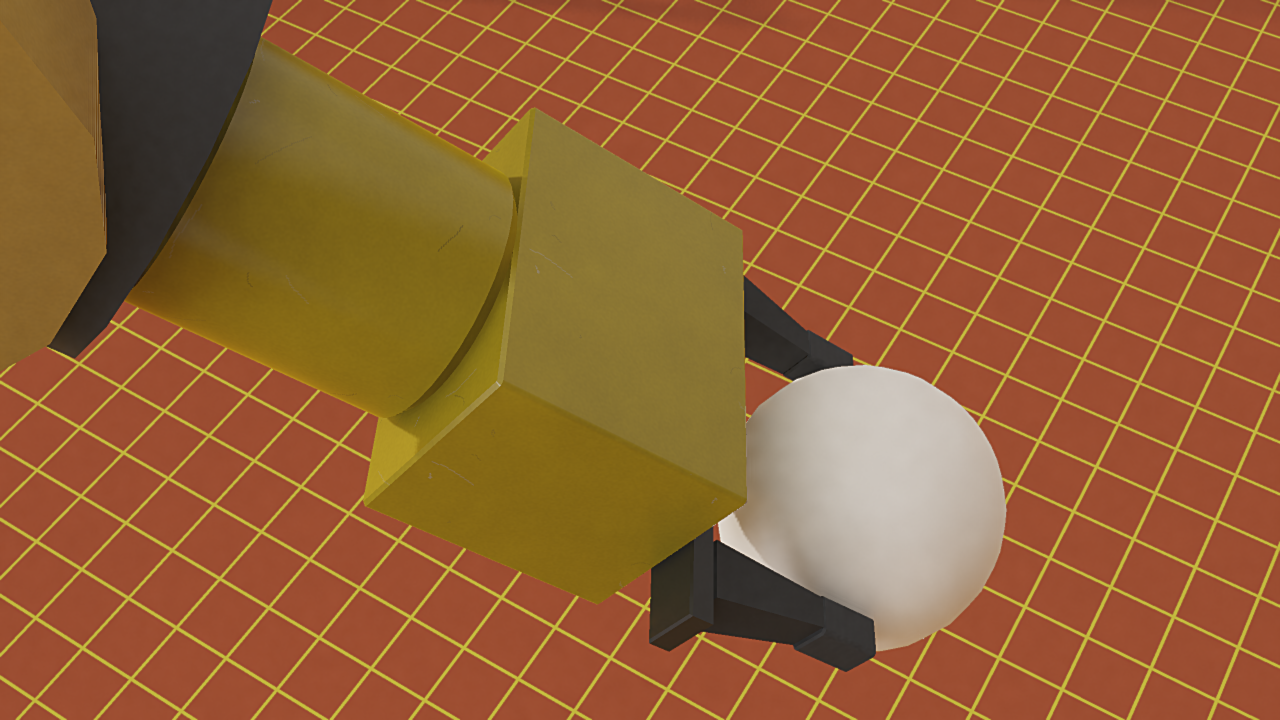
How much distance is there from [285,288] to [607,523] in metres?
0.078

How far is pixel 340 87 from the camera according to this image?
276 millimetres

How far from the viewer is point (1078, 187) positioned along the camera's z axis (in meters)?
0.702

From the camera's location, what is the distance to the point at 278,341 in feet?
0.890

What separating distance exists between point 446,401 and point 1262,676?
0.393 metres

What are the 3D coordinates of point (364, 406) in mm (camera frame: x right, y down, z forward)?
(-53, 9, 289)

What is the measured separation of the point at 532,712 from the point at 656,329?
285 mm

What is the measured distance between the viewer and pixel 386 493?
28.8cm

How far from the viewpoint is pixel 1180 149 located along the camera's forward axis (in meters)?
0.716

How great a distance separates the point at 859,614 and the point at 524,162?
0.394 ft

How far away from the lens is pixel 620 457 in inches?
10.92

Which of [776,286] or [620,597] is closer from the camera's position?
[620,597]

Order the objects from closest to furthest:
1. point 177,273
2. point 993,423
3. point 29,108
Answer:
point 29,108
point 177,273
point 993,423

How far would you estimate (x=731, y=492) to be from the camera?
28.6 centimetres

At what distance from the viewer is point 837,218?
69.2 centimetres

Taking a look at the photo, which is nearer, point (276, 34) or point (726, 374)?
point (726, 374)

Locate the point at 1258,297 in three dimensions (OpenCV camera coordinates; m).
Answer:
(0.272, -0.027, 0.659)
